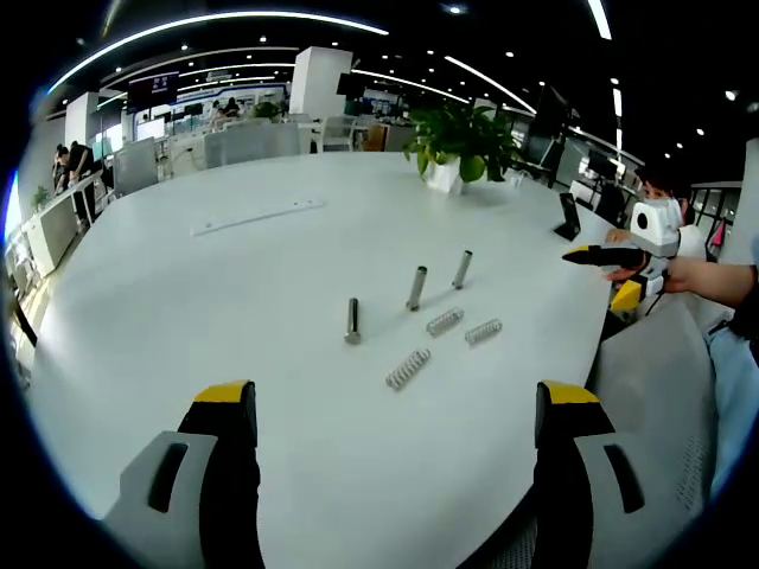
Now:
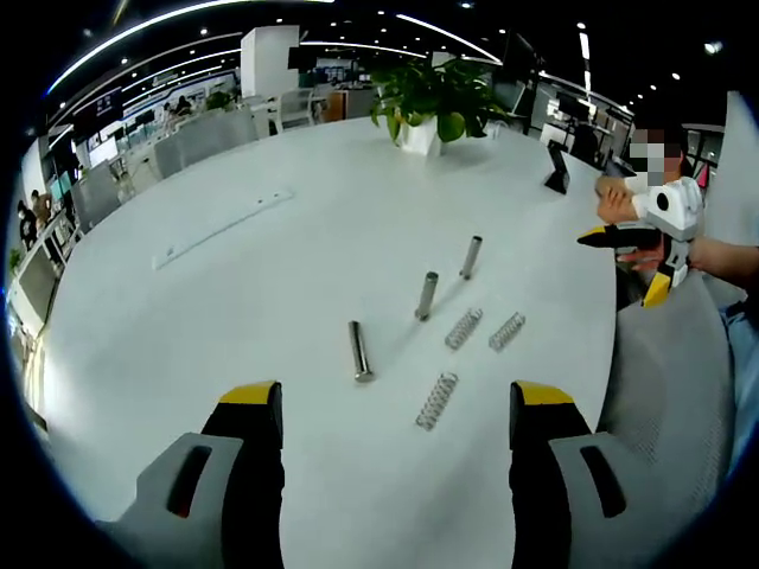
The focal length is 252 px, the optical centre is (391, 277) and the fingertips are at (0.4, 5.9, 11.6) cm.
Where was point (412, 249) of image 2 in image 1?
[416, 260]
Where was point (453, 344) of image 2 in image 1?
[433, 331]
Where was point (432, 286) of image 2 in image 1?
[421, 277]
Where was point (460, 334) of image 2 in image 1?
[441, 325]
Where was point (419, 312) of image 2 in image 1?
[409, 303]
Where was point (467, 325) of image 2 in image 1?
[449, 320]
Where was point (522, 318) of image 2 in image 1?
[499, 324]
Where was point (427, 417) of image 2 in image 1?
[396, 380]
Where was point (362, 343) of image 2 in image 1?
[358, 314]
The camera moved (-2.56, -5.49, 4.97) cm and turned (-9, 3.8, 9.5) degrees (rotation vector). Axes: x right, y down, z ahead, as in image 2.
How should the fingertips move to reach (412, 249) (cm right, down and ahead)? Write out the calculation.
Same point in image 1: (416, 260)
Lens distortion: small
With the camera's turn undone = (416, 260) rotated by (9, -3.8, -9.5) degrees = (393, 217)
Shift in y = 217 - 249 = -32 px
Pixels from centre = 217 - 277 = -60 px
Depth = (focal length * move down - pixels from centre * move ahead) / shift = (252 * (-5.49) - (-60) * 4.97) / (-32) = (-1383.48 - (-298.2)) / (-32) = -1085.28 / (-32) = 33.9 cm
Right of the camera = (x - centre x) * depth / focal length = (412 - 391) * 33.9 / 252 = 2.8 cm
Down from the camera = (y - centre y) * depth / focal length = (249 - 277) * 33.9 / 252 = -3.8 cm
Offset = (right, down, depth) - fingertips = (2.8, -3.8, 33.9) - (0.4, 5.9, 11.6) = (2.4, -9.7, 22.3) cm
Between the fingers? no
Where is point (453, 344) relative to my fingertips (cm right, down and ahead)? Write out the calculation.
Same point in image 1: (433, 331)
Lens distortion: small
With the camera's turn undone = (433, 331) rotated by (9, -3.8, -9.5) degrees = (420, 284)
Shift in y = 284 - 344 = -60 px
Pixels from centre = 284 - 277 = 7 px
Depth = (focal length * move down - pixels from centre * move ahead) / shift = (252 * (-5.49) - 7 * 4.97) / (-60) = (-1383.48 - 34.79) / (-60) = -1418.27 / (-60) = 23.6 cm
Right of the camera ~ 6.1 cm
Down from the camera ~ 6.5 cm
Offset = (right, down, depth) - fingertips = (6.1, 6.5, 23.6) - (0.4, 5.9, 11.6) = (5.7, 0.6, 12.0) cm
Between the fingers? no
